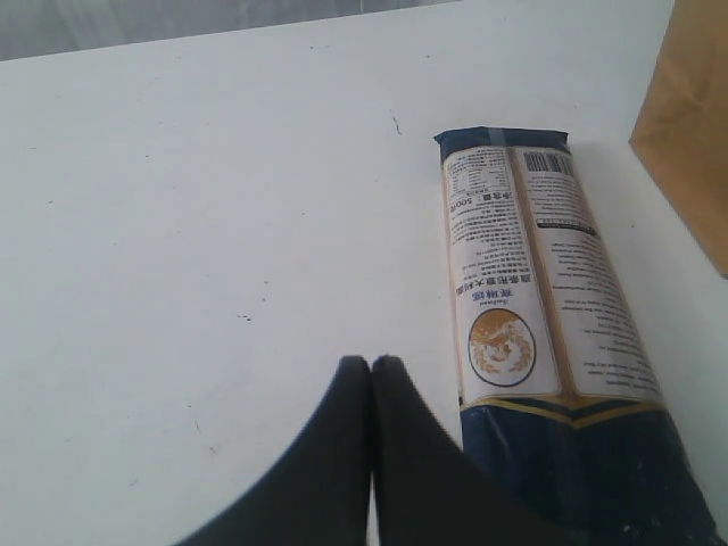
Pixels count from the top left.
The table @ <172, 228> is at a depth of 41 cm.
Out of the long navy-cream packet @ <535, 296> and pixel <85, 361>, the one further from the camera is pixel <85, 361>.
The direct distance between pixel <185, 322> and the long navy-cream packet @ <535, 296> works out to 20 cm.
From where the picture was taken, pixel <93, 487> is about 27 cm away.
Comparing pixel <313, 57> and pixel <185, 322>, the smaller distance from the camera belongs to pixel <185, 322>.
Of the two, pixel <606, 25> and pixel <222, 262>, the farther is pixel <606, 25>.
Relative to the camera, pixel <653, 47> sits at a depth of 52 cm.
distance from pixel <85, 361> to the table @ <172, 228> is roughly 12 cm
